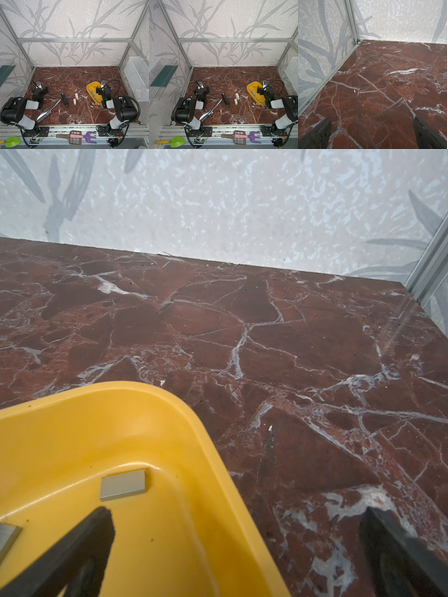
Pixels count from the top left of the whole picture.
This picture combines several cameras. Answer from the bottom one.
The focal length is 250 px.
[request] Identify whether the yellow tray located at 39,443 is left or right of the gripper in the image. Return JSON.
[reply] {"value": "left"}
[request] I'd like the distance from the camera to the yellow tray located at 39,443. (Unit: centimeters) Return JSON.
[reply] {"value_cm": 13.4}
